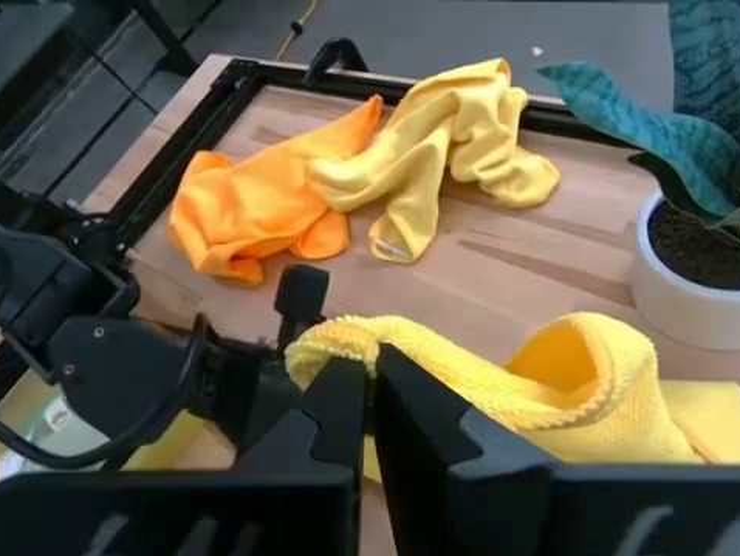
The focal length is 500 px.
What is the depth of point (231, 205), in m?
0.59
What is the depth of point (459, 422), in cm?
7.0
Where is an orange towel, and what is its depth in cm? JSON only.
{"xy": [250, 211], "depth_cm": 56.6}
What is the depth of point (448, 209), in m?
0.49
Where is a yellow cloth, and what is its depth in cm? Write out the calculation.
Location: (449, 129)
Edge pixels: (337, 208), (518, 124)
Apparent size = √((518 - 337)² + (208 - 124)²) = 200 px
Physical size ≈ 19.1 cm
Depth = focal length × physical size / apparent size = 500 × 19.1 / 200 = 47.8 cm
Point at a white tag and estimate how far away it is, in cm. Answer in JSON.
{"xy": [58, 420], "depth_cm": 51.4}
